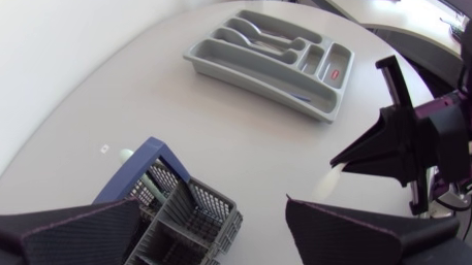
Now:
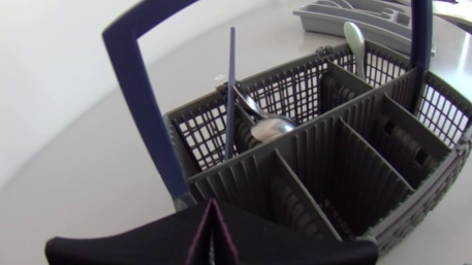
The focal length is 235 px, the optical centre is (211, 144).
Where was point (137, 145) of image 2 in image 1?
hidden
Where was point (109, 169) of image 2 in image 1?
hidden
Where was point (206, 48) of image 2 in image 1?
[98, 95]
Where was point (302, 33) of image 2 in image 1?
[192, 80]
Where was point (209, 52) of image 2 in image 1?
[100, 101]
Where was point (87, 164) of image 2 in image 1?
hidden
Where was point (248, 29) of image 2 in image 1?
[142, 63]
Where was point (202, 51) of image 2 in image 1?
[95, 98]
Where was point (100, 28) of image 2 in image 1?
out of view
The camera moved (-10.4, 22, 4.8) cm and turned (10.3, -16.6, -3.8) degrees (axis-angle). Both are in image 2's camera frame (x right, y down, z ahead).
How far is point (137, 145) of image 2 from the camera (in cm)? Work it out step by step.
In image 1: hidden, so can't triangulate
Depth by eye ~ 37.0 cm
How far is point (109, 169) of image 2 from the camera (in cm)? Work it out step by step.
In image 1: hidden, so can't triangulate
Depth by eye ~ 34.9 cm
